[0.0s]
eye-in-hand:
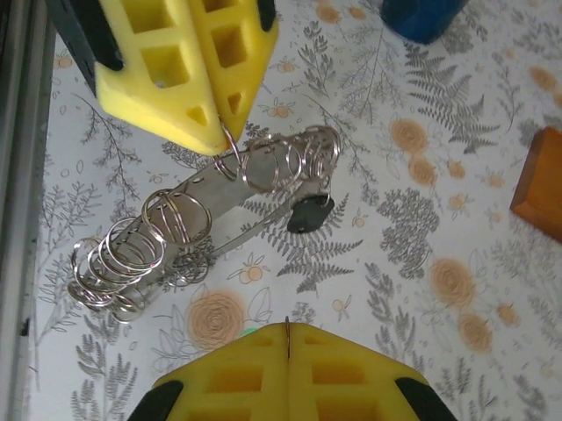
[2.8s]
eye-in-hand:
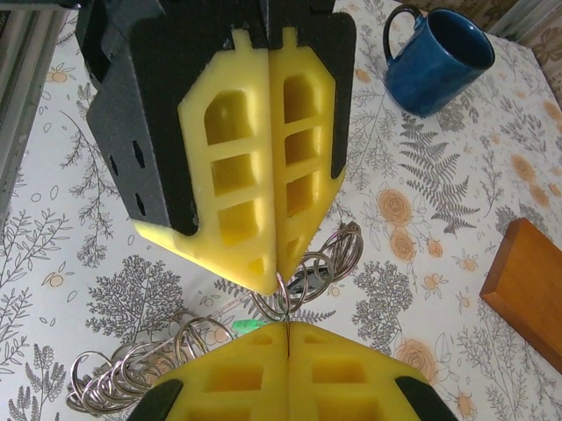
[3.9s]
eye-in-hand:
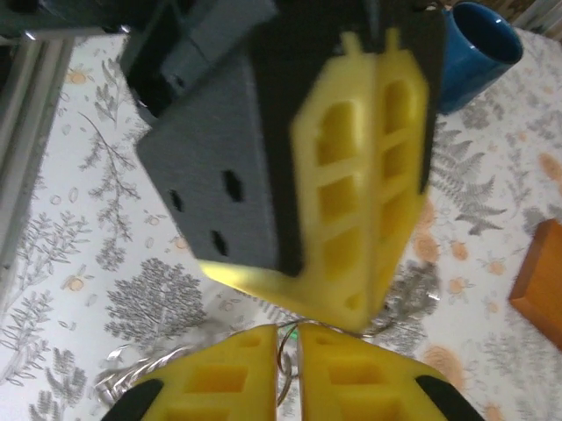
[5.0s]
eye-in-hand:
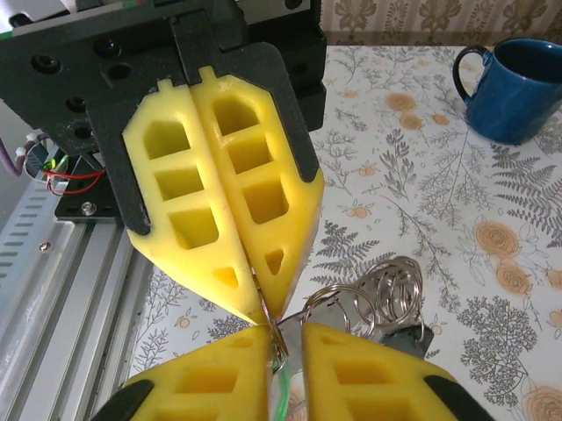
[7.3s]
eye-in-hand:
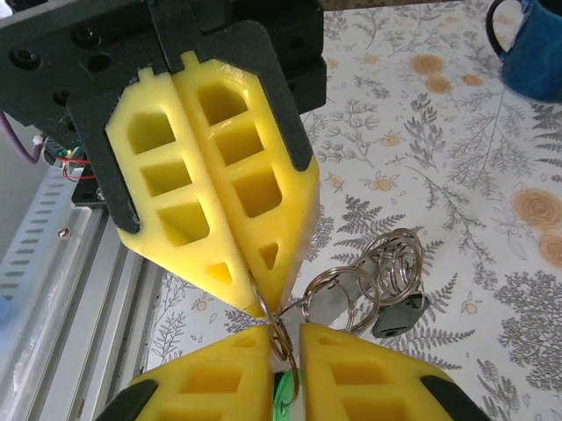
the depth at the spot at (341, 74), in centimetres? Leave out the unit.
41.4
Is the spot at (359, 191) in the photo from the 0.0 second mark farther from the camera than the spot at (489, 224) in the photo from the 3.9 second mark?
No.
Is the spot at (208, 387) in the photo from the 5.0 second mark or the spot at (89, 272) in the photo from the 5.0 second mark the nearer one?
spot at (208, 387) in the photo from the 5.0 second mark
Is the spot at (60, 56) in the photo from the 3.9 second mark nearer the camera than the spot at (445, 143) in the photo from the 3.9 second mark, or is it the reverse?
spot at (60, 56) in the photo from the 3.9 second mark
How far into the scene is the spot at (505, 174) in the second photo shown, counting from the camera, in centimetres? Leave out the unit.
43.6
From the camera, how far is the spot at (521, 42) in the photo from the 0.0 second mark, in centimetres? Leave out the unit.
45.2
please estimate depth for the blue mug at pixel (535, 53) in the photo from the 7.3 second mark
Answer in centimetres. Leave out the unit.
32.7
